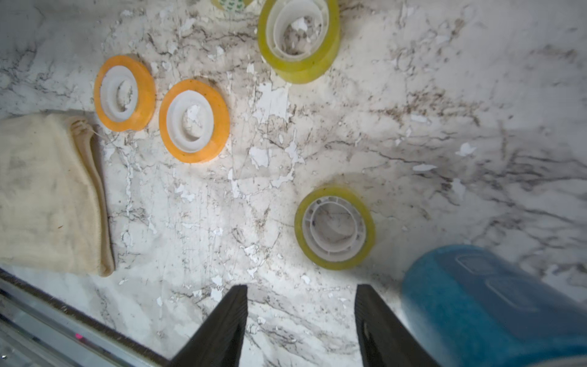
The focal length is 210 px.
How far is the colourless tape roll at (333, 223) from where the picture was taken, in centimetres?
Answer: About 13.3 cm.
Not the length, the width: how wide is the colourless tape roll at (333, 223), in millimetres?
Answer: About 44 mm.
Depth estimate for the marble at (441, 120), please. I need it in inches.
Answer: About 4.5 in.
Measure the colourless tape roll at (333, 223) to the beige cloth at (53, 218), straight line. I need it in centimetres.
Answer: About 25.5 cm.
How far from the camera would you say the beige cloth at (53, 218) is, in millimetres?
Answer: About 190 mm.
